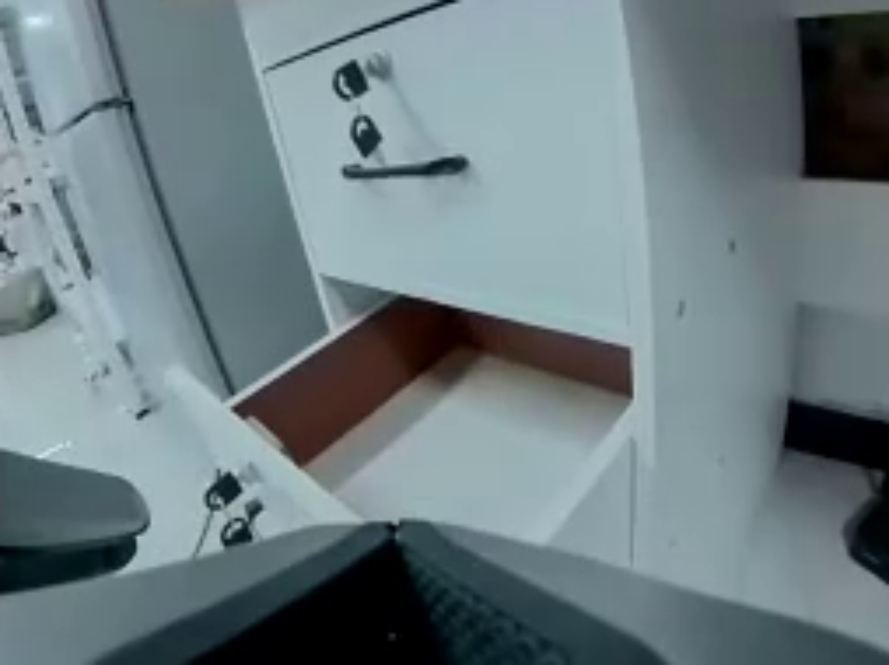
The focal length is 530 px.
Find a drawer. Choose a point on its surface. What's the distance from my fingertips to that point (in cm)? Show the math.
Where the fingertips would meet: at (365, 507), depth: about 10.7 cm
Drawer: at (484, 96), depth: about 26.4 cm
Ahead = object depth - fingertip depth = 26.4 - 10.7 = 15.7 cm
Right of the fingertips: about 5.1 cm
Down from the fingertips: about -13.7 cm
Distance = sqrt(ahead^2 + right^2 + down^2) = sqrt(15.7^2 + 5.1^2 + (-13.7)^2) = 21.5 cm
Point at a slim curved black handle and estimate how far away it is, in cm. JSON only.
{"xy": [446, 162], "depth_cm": 28.8}
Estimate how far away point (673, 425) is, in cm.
28.2
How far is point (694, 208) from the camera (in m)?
0.261
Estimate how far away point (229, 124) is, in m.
0.750
